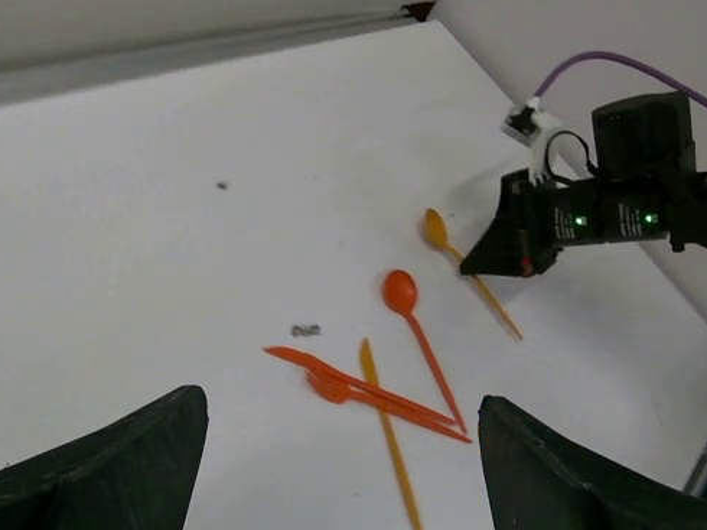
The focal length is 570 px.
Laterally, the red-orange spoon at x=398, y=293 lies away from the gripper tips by 4 cm to the right.
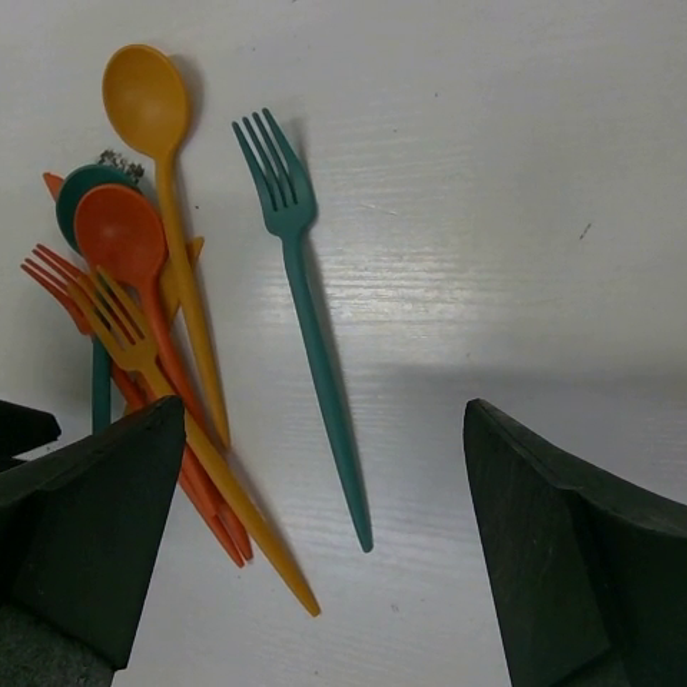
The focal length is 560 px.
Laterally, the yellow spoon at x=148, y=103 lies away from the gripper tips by 8 cm to the left.
